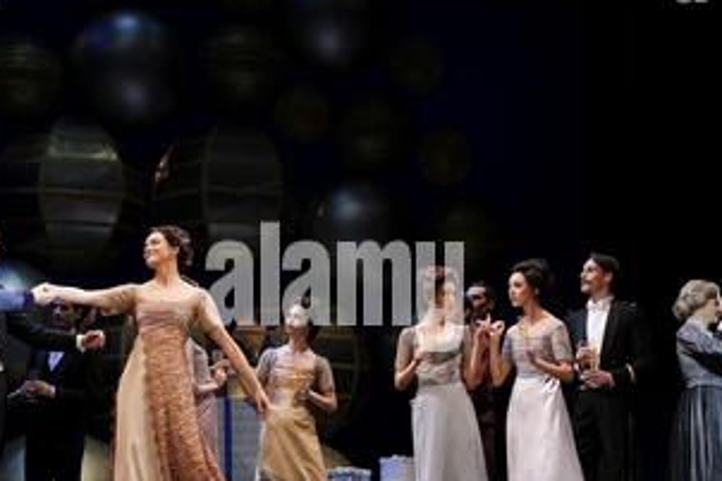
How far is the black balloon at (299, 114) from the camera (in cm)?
1094.5
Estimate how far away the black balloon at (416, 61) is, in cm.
1102.3
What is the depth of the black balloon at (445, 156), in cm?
1109.4
